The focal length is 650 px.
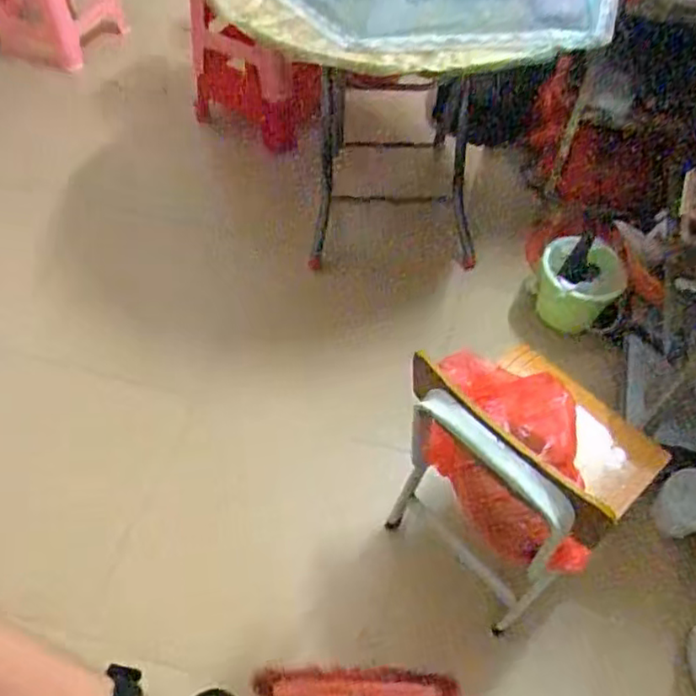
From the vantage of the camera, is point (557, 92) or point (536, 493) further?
point (557, 92)

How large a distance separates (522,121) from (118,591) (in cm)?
169.1

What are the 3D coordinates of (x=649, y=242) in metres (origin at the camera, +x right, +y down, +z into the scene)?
(0.758, -0.266, 1.627)

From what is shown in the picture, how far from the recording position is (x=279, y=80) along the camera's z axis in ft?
5.992

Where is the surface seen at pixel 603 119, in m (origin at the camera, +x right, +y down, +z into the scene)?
(0.680, -0.608, 1.718)

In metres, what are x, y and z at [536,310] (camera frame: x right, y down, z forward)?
(0.518, -0.103, 1.780)

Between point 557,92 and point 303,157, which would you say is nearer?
point 557,92

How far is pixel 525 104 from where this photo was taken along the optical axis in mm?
1884

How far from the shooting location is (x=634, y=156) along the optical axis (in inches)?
66.31

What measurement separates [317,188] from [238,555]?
4.027 ft

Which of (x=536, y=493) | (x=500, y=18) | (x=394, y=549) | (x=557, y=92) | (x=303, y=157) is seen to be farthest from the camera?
(x=303, y=157)

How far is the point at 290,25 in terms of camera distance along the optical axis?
1.309 m

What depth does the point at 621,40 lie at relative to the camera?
5.208 feet

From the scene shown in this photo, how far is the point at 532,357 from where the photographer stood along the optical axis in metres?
1.340

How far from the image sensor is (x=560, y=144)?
6.006ft

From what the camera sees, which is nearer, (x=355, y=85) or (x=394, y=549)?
(x=394, y=549)

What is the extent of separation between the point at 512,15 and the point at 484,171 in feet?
1.654

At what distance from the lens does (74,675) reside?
40.5cm

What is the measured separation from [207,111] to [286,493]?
1.301 metres

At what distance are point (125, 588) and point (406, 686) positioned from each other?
2.499ft

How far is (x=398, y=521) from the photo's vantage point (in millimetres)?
1452

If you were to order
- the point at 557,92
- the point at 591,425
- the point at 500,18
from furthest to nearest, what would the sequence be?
the point at 557,92 → the point at 500,18 → the point at 591,425

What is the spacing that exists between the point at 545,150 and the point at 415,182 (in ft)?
1.355
